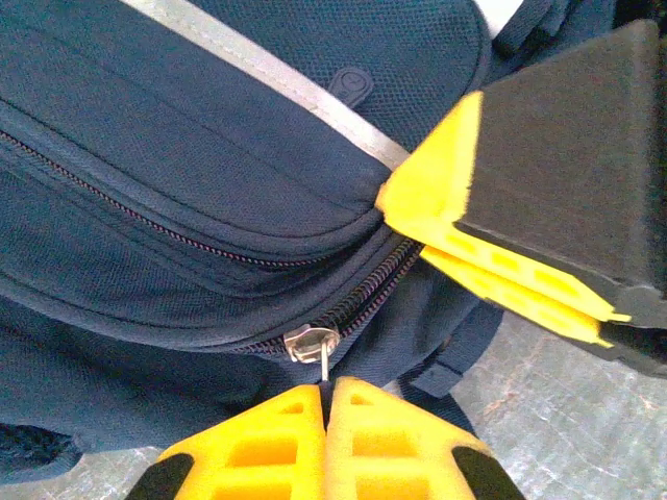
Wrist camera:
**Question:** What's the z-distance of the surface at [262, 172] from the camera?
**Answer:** about 0.121 m

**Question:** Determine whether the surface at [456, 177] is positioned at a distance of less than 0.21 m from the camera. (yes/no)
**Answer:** yes

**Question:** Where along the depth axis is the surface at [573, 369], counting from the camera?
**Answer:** about 0.202 m

